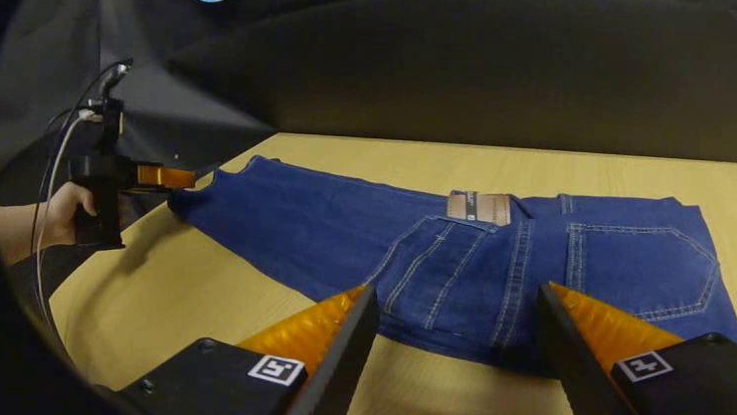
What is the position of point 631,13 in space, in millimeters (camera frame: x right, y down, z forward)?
(241, -206, 168)

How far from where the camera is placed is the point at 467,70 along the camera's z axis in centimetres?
32.7

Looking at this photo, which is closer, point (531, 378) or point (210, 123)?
point (531, 378)

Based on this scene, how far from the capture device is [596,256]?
0.199m

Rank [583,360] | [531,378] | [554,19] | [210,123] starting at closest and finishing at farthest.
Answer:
[583,360] → [531,378] → [554,19] → [210,123]

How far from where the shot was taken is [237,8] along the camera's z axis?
0.402 metres

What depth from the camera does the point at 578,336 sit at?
0.296 feet

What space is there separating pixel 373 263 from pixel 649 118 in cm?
35.7

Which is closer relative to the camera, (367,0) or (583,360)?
(583,360)

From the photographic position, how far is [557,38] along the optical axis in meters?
0.237

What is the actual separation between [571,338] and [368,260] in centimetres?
21.0

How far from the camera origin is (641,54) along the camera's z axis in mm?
194

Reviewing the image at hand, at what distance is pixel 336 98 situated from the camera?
474 mm

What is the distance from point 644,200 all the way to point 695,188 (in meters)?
0.098

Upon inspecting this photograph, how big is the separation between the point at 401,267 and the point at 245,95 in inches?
20.55

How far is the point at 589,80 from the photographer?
0.834 ft

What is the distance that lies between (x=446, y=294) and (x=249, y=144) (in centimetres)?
63.1

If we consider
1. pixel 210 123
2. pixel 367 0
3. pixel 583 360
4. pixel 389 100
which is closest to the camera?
pixel 583 360

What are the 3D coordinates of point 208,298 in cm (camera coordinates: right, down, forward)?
(-18.7, 12.1, 31.4)

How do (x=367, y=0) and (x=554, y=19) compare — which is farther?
(x=367, y=0)

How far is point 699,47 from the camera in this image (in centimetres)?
14.2

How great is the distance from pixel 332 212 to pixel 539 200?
22.9cm

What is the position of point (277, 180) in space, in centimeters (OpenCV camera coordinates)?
(-13.4, -3.9, 45.4)
